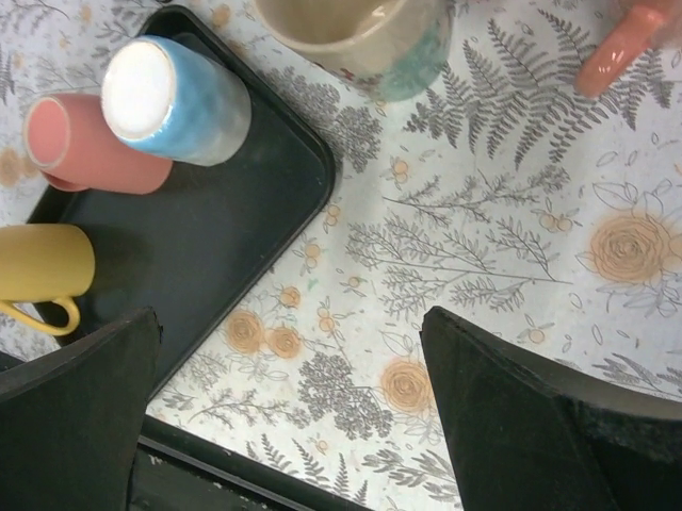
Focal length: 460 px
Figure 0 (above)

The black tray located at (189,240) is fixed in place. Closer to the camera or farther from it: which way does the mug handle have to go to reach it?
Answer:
farther
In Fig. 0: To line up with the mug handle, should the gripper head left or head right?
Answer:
right
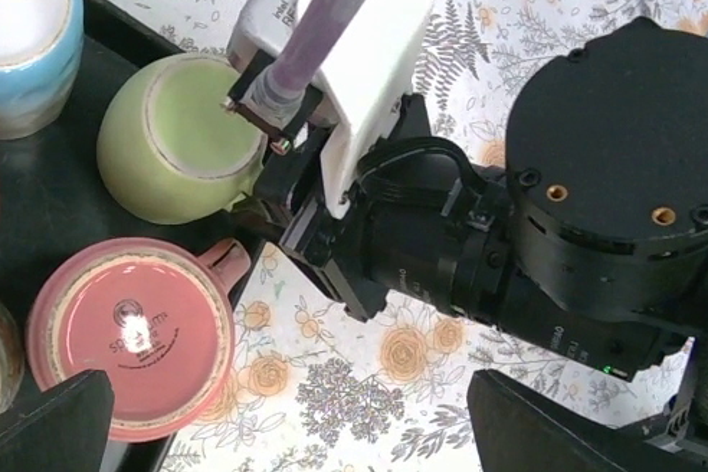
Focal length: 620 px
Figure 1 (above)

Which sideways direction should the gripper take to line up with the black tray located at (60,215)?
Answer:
left
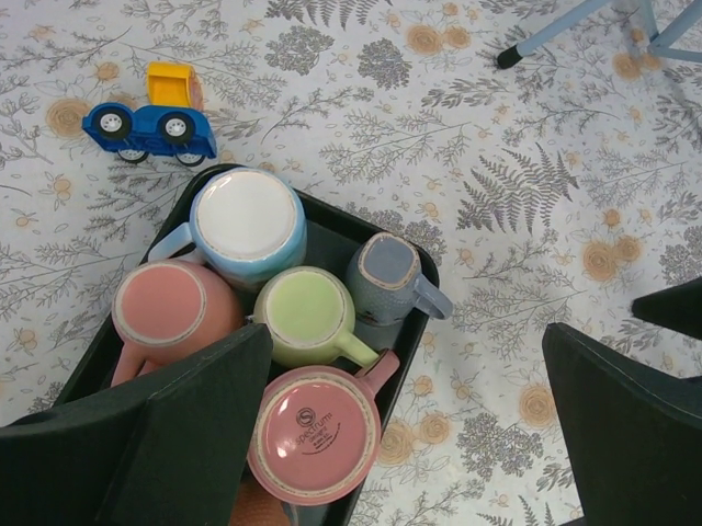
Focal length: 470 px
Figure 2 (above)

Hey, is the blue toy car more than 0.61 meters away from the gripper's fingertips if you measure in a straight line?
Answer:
no
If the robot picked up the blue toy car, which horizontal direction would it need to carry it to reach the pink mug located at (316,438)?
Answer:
right
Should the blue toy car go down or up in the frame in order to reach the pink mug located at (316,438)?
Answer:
down
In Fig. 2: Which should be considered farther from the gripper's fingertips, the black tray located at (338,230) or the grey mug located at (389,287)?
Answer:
the black tray
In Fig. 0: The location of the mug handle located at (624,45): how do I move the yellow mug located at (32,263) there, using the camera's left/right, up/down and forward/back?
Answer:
0.397 meters to the right, 0.102 meters up, 0.217 meters back
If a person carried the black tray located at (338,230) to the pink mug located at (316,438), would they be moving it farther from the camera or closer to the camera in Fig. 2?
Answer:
closer
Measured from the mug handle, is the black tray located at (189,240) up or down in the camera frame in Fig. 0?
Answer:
down
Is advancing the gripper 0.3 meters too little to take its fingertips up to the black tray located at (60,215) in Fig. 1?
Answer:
no
